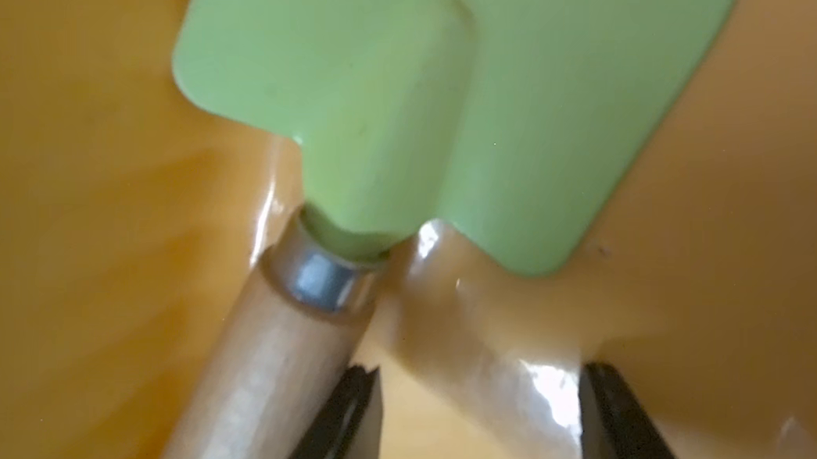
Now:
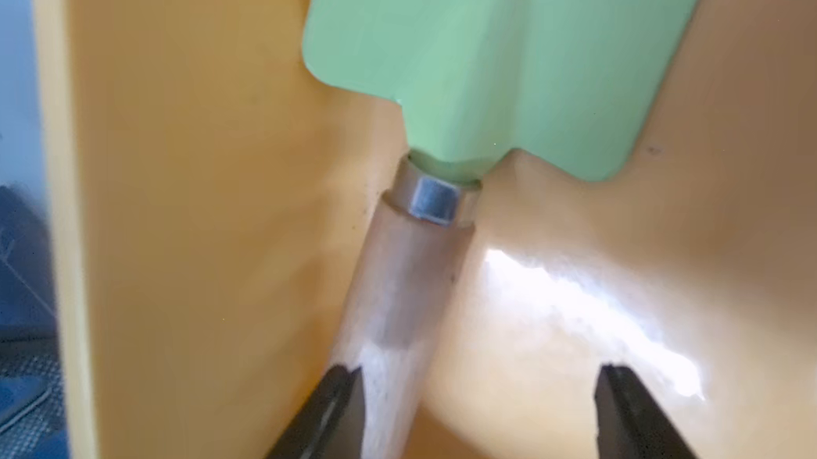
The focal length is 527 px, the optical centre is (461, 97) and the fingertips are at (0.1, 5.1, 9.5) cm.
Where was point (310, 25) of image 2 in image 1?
[187, 30]
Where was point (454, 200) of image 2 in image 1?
[349, 281]
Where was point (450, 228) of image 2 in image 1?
[340, 315]
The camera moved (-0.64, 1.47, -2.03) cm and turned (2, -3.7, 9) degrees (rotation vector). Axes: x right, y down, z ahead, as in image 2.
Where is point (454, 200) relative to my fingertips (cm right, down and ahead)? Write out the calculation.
In image 1: (349, 281)
Lens distortion: small
Without the rotation = (349, 281) rotated by (-2, 3.7, -9) degrees = (414, 313)
Disparity in y = 313 - 200 = 113 px
Pixels from centre = 313 - 97 = 216 px
Depth = (focal length · move down - pixels from centre · move ahead) / disparity = (527 · 1.47 - 216 · (-2.03)) / 113 = (774.69 - (-438.48)) / 113 = 1213.17 / 113 = 10.7 cm
Right of the camera ≈ -0.1 cm
Down from the camera ≈ 1.9 cm
From the fingertips = (right, down, depth) - fingertips = (-0.1, 1.9, 10.7) - (0.1, 5.1, 9.5) = (-0.2, -3.2, 1.2) cm
Would closing now pinch that exact spot? no
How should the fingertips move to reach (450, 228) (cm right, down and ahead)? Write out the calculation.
In image 1: (340, 315)
Lens distortion: small
Without the rotation = (340, 315) rotated by (-2, 3.7, -9) degrees = (411, 348)
Disparity in y = 348 - 228 = 120 px
Pixels from centre = 348 - 97 = 251 px
Depth = (focal length · move down - pixels from centre · move ahead) / disparity = (527 · 1.47 - 251 · (-2.03)) / 120 = (774.69 - (-509.53)) / 120 = 1284.22 / 120 = 10.7 cm
Right of the camera ≈ -0.2 cm
Down from the camera ≈ 2.5 cm
From the fingertips = (right, down, depth) - fingertips = (-0.2, 2.5, 10.7) - (0.1, 5.1, 9.5) = (-0.3, -2.6, 1.2) cm
Would closing now pinch that exact spot? no
